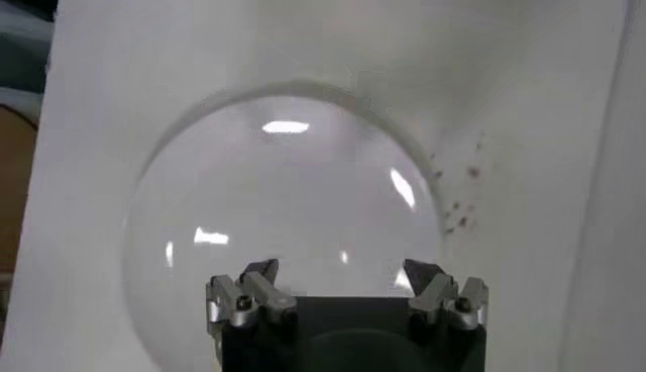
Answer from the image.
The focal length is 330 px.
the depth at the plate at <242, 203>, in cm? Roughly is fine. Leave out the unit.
34
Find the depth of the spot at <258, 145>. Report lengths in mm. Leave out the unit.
336
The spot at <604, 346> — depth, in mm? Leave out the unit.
342
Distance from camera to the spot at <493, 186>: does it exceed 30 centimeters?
Yes.
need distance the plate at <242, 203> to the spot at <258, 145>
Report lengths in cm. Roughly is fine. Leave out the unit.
6
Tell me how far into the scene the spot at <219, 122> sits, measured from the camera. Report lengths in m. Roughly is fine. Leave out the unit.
0.32
